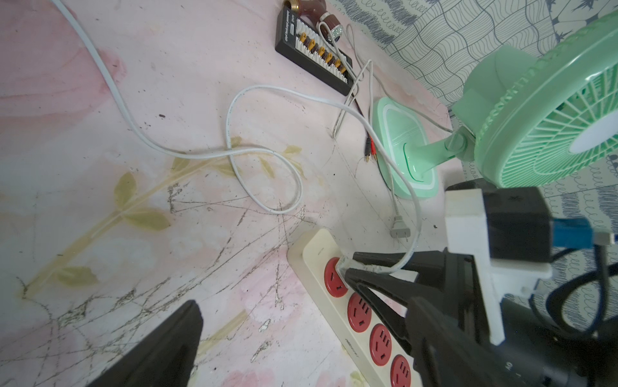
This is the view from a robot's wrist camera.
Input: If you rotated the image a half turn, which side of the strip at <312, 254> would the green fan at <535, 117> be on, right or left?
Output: Left.
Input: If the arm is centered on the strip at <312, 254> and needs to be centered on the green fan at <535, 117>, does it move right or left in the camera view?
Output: Right.
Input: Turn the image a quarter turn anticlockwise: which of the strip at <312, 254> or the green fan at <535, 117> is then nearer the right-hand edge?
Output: The strip.
